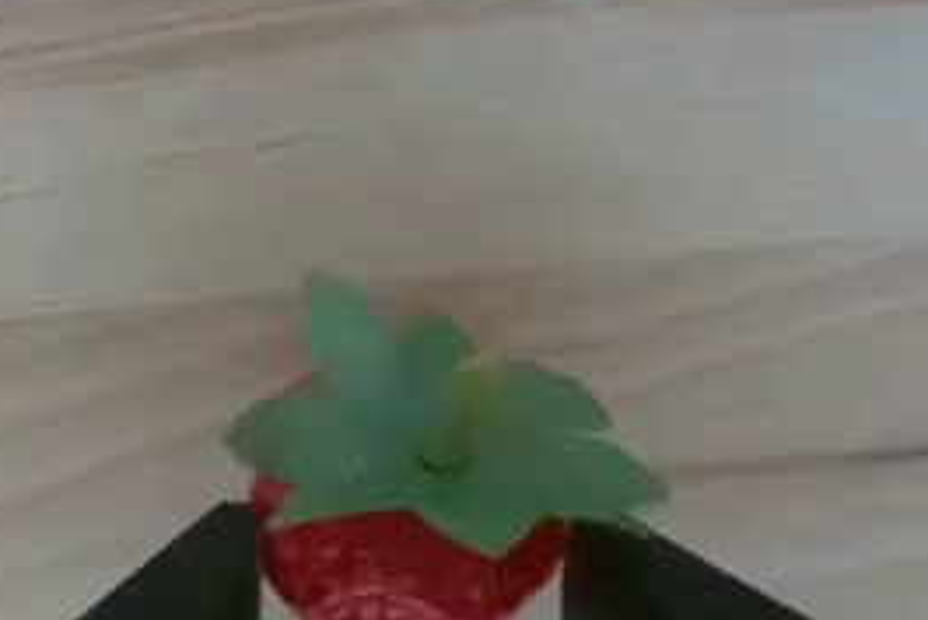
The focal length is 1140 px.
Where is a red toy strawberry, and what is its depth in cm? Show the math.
Location: (432, 457)
Edges: (249, 410), (560, 565)
Size in the image = √((560 − 249)² + (565 − 410)²) = 347 px
Physical size ≈ 3.2 cm
Distance = focal length × physical size ÷ size in the image = 1140 × 3.2 ÷ 347 = 10.5 cm
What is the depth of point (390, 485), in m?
0.10
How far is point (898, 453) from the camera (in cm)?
13.1
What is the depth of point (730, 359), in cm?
12.7
